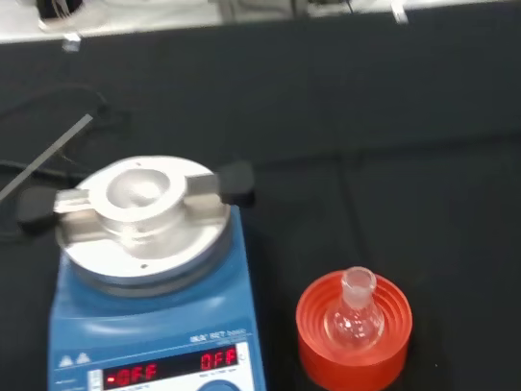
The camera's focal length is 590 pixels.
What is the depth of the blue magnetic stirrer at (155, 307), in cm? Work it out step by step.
Physical size ≈ 15.8 cm
Endpoints: (51, 315), (252, 301)
Size in the image = sqrt((252 - 51)^2 + (315 - 301)^2) = 201 px
Distance = focal length * physical size / size in the image = 590 * 15.8 / 201 = 46.4 cm
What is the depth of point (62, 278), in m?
0.491
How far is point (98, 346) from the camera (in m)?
0.455
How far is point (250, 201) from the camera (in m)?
0.497
